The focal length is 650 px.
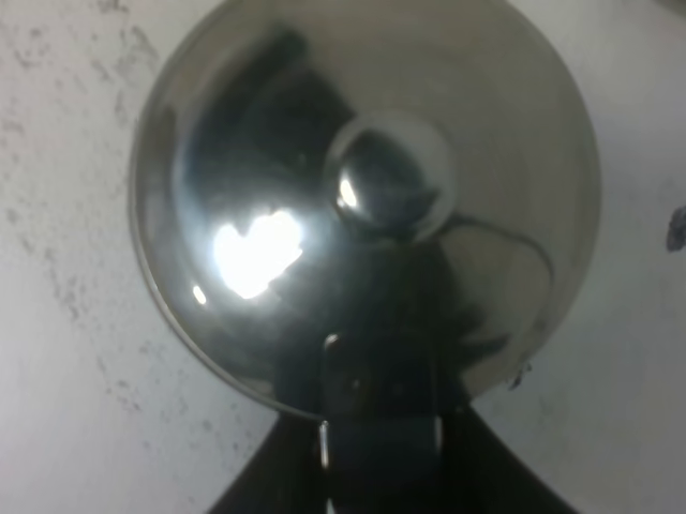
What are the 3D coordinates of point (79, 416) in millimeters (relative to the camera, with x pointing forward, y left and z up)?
(188, 76, -45)

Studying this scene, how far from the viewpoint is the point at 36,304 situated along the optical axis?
0.616 ft

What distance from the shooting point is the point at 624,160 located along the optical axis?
0.207 m

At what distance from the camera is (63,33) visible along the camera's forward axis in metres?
0.189

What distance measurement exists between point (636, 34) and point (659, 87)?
0.018 m

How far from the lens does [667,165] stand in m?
0.208

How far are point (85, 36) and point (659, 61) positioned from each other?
176mm

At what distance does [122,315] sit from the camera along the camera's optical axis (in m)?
0.190

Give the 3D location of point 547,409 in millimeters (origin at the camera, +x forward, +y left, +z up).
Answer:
(201, -62, -46)

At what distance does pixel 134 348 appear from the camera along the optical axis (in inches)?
7.45

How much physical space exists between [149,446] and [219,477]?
0.022 m

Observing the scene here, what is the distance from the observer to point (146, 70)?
19.1cm

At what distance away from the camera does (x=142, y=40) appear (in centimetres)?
19.2

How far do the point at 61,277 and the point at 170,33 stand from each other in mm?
78

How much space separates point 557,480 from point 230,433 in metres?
0.100

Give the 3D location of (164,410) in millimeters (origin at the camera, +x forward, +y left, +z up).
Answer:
(190, 52, -44)

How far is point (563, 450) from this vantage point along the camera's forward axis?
0.202 metres
